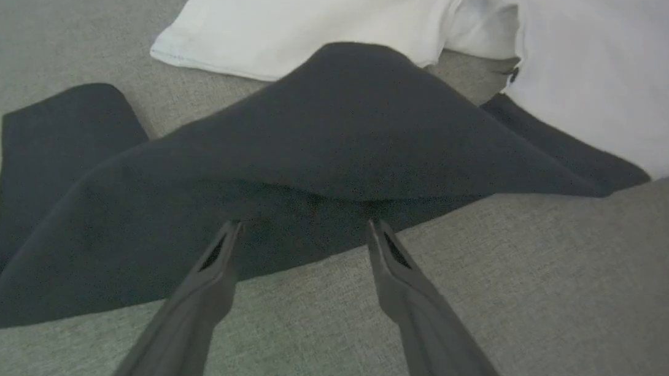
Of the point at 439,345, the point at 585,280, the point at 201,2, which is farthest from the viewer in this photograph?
the point at 201,2

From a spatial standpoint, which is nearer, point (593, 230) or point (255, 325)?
point (255, 325)

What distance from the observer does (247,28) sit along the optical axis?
0.177m

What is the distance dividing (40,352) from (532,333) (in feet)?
0.678

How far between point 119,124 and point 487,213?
191 mm

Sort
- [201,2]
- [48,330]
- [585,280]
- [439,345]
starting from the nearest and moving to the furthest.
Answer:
[439,345] < [48,330] < [585,280] < [201,2]

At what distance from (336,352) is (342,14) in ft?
0.582

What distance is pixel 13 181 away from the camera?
141 mm

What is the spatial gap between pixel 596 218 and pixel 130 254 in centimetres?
21.5

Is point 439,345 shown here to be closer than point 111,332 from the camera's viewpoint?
Yes

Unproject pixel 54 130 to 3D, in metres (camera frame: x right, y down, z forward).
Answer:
(-0.151, -0.031, 0.150)

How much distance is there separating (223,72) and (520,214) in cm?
17.2

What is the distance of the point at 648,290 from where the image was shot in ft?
0.461

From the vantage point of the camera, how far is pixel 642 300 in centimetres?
13.9

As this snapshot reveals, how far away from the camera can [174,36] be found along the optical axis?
0.580 ft

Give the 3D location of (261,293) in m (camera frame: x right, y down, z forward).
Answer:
(-0.031, 0.045, 0.126)

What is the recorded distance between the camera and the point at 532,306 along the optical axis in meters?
0.133

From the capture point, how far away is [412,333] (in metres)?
0.068

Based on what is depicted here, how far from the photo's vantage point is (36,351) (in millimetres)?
114

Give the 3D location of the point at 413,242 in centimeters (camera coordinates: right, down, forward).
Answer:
(3.6, 2.5, 14.0)

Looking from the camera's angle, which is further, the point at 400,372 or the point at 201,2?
the point at 201,2

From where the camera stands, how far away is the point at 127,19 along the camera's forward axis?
0.629ft
